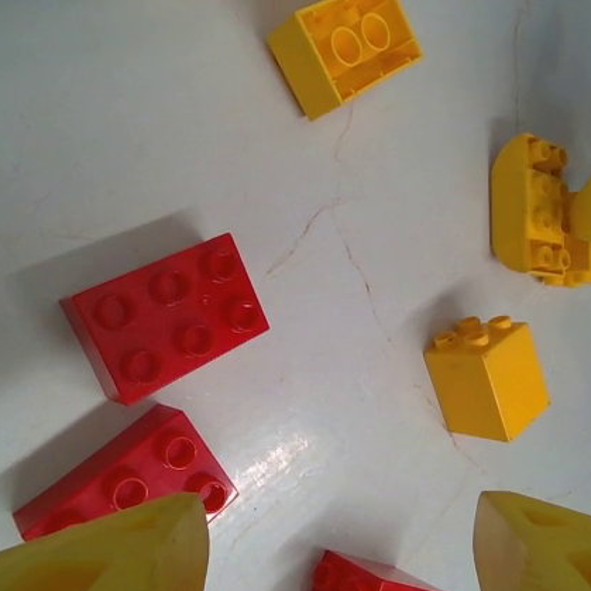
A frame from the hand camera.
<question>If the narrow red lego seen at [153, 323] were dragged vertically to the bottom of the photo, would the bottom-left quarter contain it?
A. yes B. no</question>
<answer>A</answer>
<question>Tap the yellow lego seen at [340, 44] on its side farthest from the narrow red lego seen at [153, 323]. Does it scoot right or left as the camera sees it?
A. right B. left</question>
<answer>B</answer>
